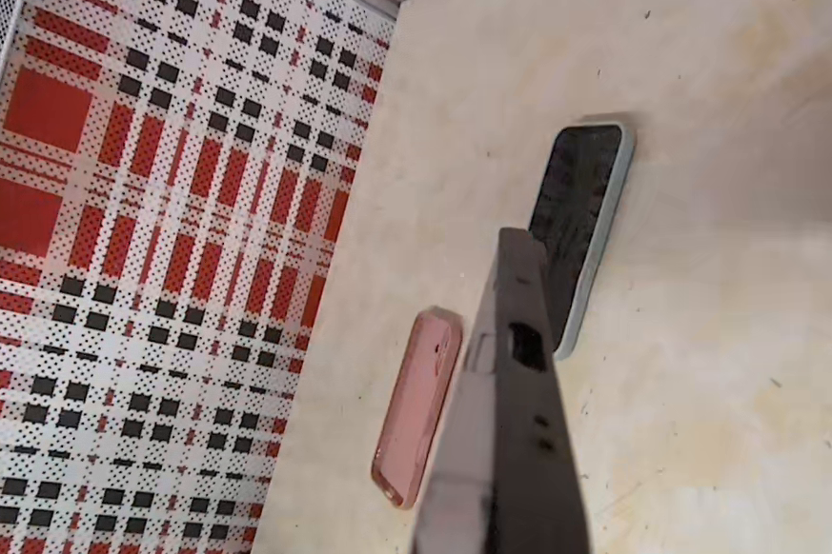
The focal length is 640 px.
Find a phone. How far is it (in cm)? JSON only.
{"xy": [588, 163], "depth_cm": 42.5}
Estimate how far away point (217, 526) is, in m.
0.842
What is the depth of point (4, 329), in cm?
70.6
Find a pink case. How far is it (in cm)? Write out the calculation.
Location: (436, 337)
Edges: (389, 499), (443, 310)
Apparent span = √((443 - 389)² + (499 - 310)²) = 197 px
Actual span ≈ 15.9 cm
Distance = focal length · actual span / apparent span = 640 · 15.9 / 197 = 51.7 cm
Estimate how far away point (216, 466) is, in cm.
83.4
